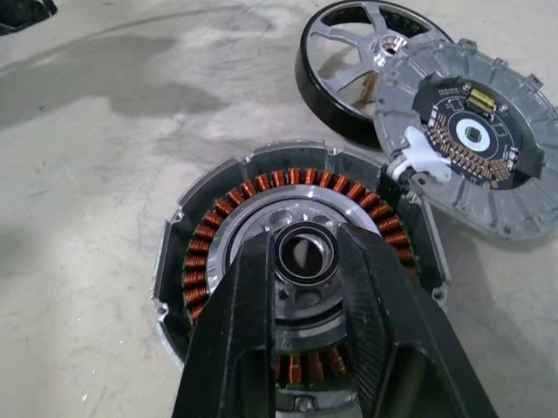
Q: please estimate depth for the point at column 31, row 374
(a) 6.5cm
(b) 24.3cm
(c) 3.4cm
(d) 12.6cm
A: d
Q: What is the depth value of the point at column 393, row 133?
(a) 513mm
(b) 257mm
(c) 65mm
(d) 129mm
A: d
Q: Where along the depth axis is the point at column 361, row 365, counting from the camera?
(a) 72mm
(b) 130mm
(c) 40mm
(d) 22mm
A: a
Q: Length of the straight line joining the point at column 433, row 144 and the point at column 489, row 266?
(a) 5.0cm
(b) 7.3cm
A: a
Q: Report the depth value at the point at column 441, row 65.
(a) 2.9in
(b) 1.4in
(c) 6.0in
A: c
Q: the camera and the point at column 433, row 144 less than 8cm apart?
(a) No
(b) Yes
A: a
